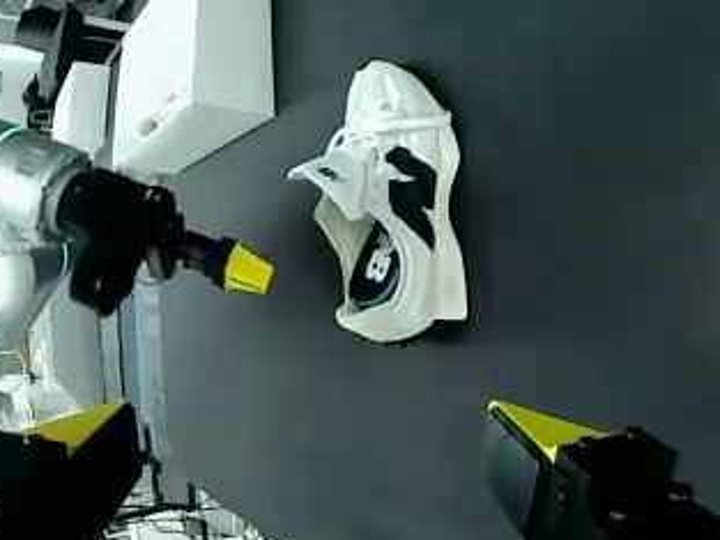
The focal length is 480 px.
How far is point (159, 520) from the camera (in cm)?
226.8
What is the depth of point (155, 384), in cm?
109.3
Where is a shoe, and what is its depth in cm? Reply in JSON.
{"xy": [394, 233], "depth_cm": 41.7}
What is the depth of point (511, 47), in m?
0.412
